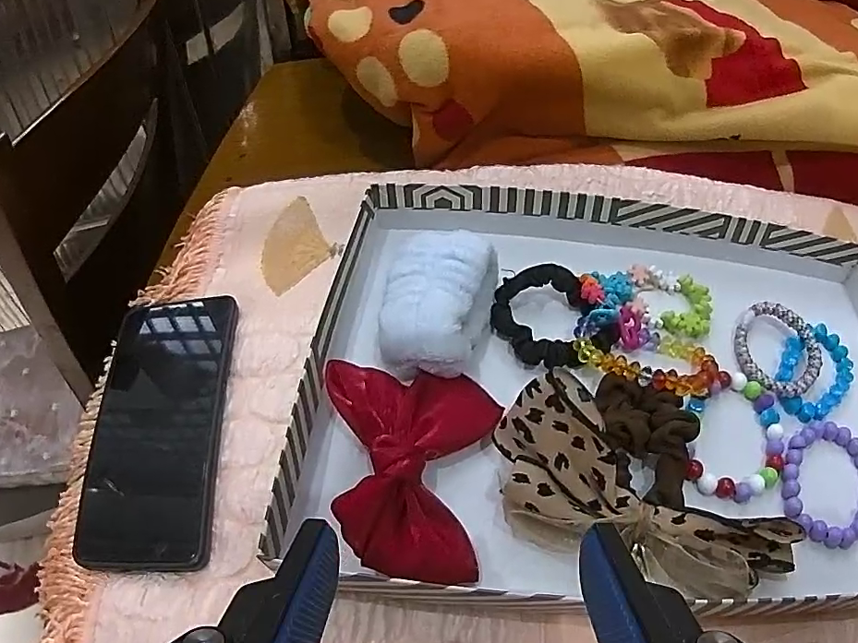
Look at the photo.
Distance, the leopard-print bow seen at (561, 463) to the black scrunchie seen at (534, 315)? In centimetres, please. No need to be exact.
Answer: 11
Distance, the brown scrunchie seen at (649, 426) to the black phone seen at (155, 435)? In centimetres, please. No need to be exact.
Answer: 24
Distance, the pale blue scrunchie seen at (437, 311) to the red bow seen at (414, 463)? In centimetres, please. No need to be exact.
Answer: 7
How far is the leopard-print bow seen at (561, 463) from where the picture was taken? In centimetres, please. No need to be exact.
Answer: 21
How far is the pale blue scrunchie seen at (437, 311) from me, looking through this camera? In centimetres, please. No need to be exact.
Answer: 25
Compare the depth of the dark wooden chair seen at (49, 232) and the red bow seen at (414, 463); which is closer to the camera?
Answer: red bow
